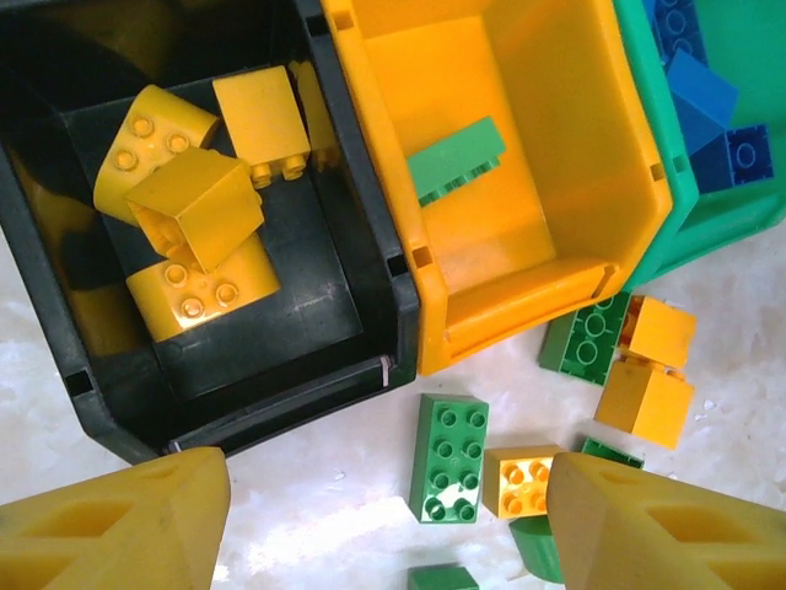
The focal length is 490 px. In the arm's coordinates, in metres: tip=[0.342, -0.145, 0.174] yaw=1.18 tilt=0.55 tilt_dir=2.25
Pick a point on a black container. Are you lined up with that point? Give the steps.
Black container: pixel (323, 344)
Where the gripper would land: (310, 386)
Error right in the picture ≈ 0.012 m
Error up in the picture ≈ 0.016 m
Picture right, in the arm's axes = (cos(yaw), sin(yaw)) = (cos(1.18), sin(1.18)) = (0.381, 0.925)
Picture up, in the arm's axes = (-sin(yaw), cos(yaw)) = (-0.925, 0.381)
Move = error right · picture right + error up · picture up = 0.012 · (0.381, 0.925) + 0.016 · (-0.925, 0.381) = (-0.010, 0.017) m
Target = tip + move = (0.342, -0.145) + (-0.010, 0.017) = (0.332, -0.128) m
Length of the move = √((-0.010)² + 0.017²) = 0.01972 m
Lined up (within 0.02 m)? 0.01972 < 0.02, so yes
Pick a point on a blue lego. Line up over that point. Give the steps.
Blue lego: pixel (738, 159)
Where the gripper would land: (310, 386)
Error right in the picture ≈ 0.231 m
Error up in the picture ≈ 0.118 m
Picture right, in the arm's axes = (cos(yaw), sin(yaw)) = (cos(1.18), sin(1.18)) = (0.381, 0.925)
Picture up, in the arm's axes = (-sin(yaw), cos(yaw)) = (-0.925, 0.381)
Move = error right · picture right + error up · picture up = 0.231 · (0.381, 0.925) + 0.118 · (-0.925, 0.381) = (-0.021, 0.259) m
Target = tip + move = (0.342, -0.145) + (-0.021, 0.259) = (0.321, 0.114) m
Length of the move = √((-0.021)² + 0.259²) = 0.260 m
Lined up already (within 0.02 m)? 0.260 ≥ 0.02, so no
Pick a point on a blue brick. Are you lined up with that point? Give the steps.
Blue brick: pixel (676, 27)
Where the gripper would land: (310, 386)
Error right in the picture ≈ 0.208 m
Error up in the picture ≈ 0.197 m
Picture right, in the arm's axes = (cos(yaw), sin(yaw)) = (cos(1.18), sin(1.18)) = (0.381, 0.925)
Picture up, in the arm's axes = (-sin(yaw), cos(yaw)) = (-0.925, 0.381)
Move = error right · picture right + error up · picture up = 0.208 · (0.381, 0.925) + 0.197 · (-0.925, 0.381) = (-0.103, 0.267) m
Target = tip + move = (0.342, -0.145) + (-0.103, 0.267) = (0.239, 0.122) m
Length of the move = √((-0.103)² + 0.267²) = 0.286 m
Lined up (within 0.02 m)? 0.286 ≥ 0.02, so no
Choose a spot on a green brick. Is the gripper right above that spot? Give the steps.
Green brick: pixel (451, 423)
Where the gripper would land: (310, 386)
Error right in the picture ≈ 0.075 m
Error up in the picture ≈ -0.024 m
Picture right, in the arm's axes = (cos(yaw), sin(yaw)) = (cos(1.18), sin(1.18)) = (0.381, 0.925)
Picture up, in the arm's axes = (-sin(yaw), cos(yaw)) = (-0.925, 0.381)
Move = error right · picture right + error up · picture up = 0.075 · (0.381, 0.925) + (-0.024) · (-0.925, 0.381) = (0.051, 0.060) m
Target = tip + move = (0.342, -0.145) + (0.051, 0.060) = (0.393, -0.085) m
Length of the move = √(0.051² + 0.060²) = 0.079 m
Lined up (within 0.02 m)? 0.079 ≥ 0.02, so no
